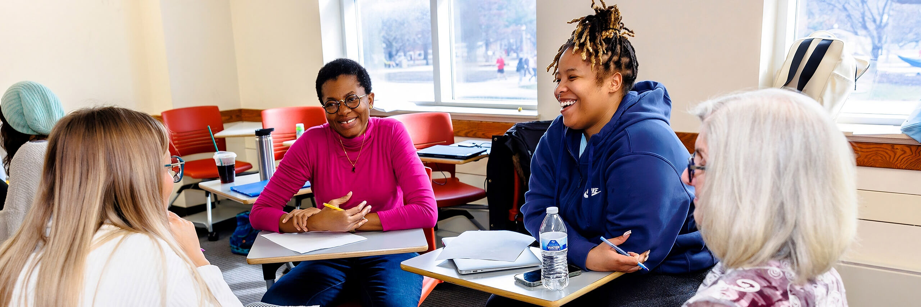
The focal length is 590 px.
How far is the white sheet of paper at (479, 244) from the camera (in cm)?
170.3
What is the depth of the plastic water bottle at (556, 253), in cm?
147.0
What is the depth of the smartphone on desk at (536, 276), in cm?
149.6
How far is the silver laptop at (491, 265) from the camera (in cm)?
157.8
